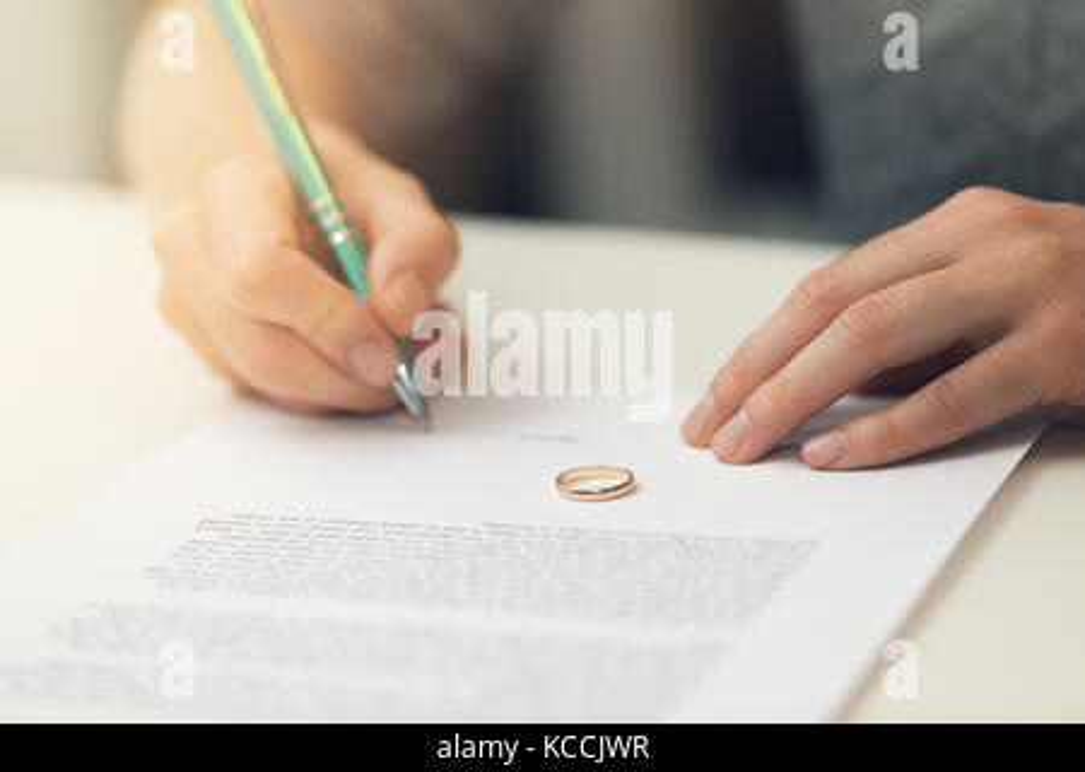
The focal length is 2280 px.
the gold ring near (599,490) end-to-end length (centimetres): 2.0
